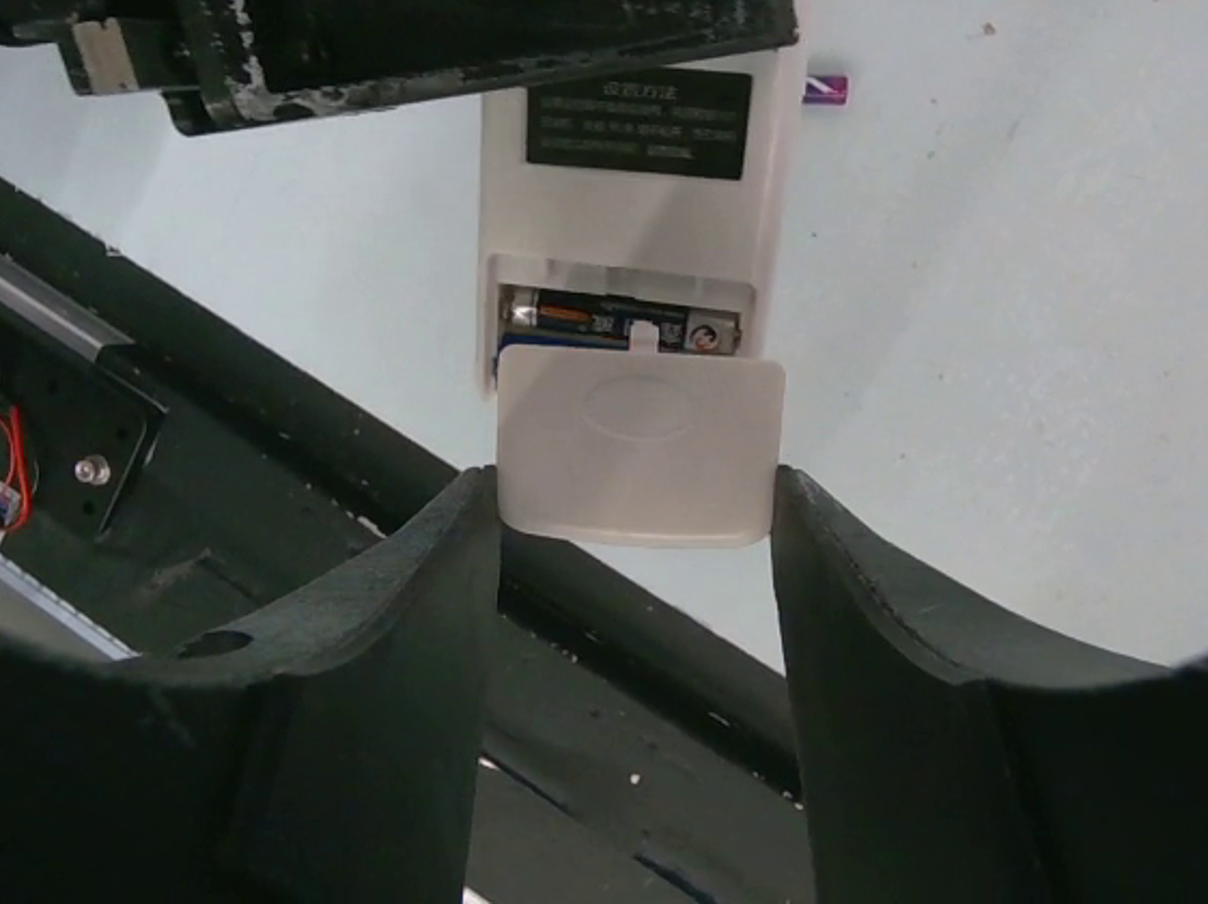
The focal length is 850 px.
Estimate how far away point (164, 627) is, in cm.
38.1
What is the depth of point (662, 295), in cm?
15.0
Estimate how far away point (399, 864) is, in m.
0.081
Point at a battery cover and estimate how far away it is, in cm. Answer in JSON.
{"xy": [642, 446], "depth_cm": 14.0}
